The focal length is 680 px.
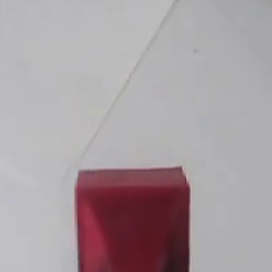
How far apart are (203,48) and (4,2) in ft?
0.271

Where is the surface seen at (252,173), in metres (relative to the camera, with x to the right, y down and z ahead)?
(0.046, 0.015, 0.271)

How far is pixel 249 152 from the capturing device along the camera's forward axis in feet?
0.889

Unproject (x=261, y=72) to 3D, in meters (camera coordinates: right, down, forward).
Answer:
(0.049, -0.025, 0.268)

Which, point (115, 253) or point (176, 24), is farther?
point (176, 24)

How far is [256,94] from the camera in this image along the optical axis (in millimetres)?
269

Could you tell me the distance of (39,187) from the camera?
28.1 centimetres

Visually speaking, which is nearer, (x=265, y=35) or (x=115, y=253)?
(x=115, y=253)

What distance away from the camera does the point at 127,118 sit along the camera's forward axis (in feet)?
0.902

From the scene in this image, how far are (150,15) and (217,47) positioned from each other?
29mm

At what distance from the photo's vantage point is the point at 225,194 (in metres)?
0.273

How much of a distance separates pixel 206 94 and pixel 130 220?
0.165 metres

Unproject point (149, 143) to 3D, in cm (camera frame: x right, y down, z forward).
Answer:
(0.6, 0.3, 27.5)

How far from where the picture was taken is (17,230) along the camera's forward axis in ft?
0.932

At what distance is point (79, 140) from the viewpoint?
278 mm

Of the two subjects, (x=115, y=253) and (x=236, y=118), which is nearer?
(x=115, y=253)

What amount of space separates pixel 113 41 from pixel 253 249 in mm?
100

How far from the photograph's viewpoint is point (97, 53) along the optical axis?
274 millimetres

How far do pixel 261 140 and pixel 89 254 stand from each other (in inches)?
6.60

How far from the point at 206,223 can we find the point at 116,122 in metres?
0.055

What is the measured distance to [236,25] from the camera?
0.267 m
